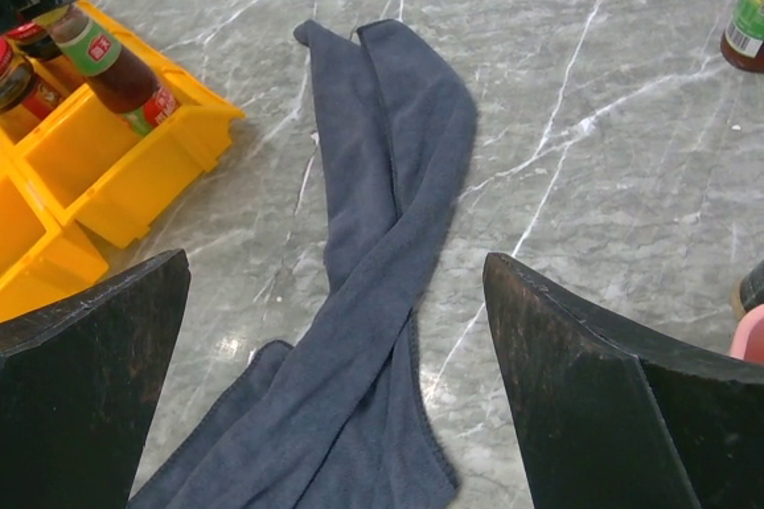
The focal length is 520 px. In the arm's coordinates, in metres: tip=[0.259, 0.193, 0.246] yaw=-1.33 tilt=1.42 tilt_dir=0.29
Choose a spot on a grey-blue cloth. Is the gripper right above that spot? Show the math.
Grey-blue cloth: at (381, 216)
Where the gripper would land: (457, 404)
Offset right in the picture ≈ -0.042 m
Offset up in the picture ≈ 0.136 m
Picture right, in the arm's axes = (cos(yaw), sin(yaw)) = (cos(-1.33), sin(-1.33)) = (0.238, -0.971)
Picture up, in the arm's axes = (-sin(yaw), cos(yaw)) = (0.971, 0.238)
Move = offset right * picture right + offset up * picture up = -0.042 * (0.238, -0.971) + 0.136 * (0.971, 0.238) = (0.122, 0.073) m
New position = tip + move = (0.259, 0.193) + (0.122, 0.073) = (0.381, 0.266) m
Length of the move = sqrt(0.122^2 + 0.073^2) = 0.142 m
Lined up (within 0.02 m)? 0.142 >= 0.02, so no
